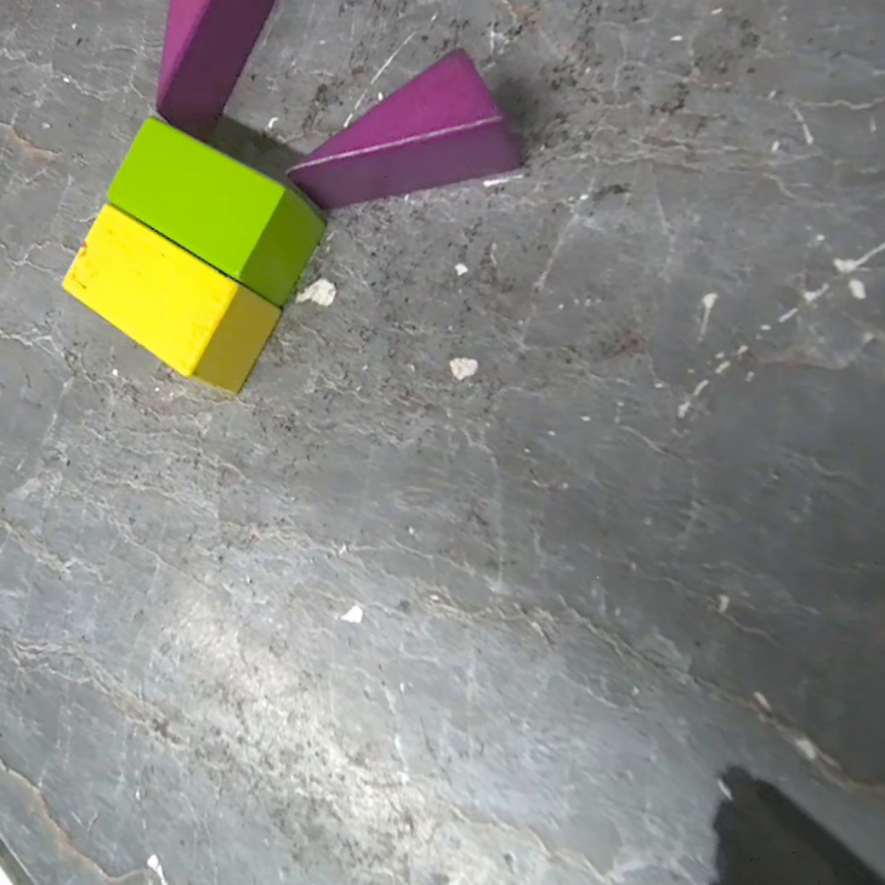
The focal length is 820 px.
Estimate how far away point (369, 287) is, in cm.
25.0
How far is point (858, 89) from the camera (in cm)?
20.7
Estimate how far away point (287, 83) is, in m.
0.279
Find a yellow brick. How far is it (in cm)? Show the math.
Position in the image: (203, 324)
Edges: (81, 249), (256, 357)
Size in pixels = sqrt((256 - 81)^2 + (357 - 249)^2) = 206 px
Real size ≈ 6.5 cm
Depth = focal length * real size / size in pixels = 820 * 6.5 / 206 = 25.9 cm
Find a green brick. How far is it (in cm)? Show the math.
Position in the image: (227, 213)
Edges: (127, 157), (309, 261)
Size in pixels = sqrt((309 - 127)^2 + (261 - 157)^2) = 210 px
Real size ≈ 6.6 cm
Depth = focal length * real size / size in pixels = 820 * 6.6 / 210 = 25.8 cm
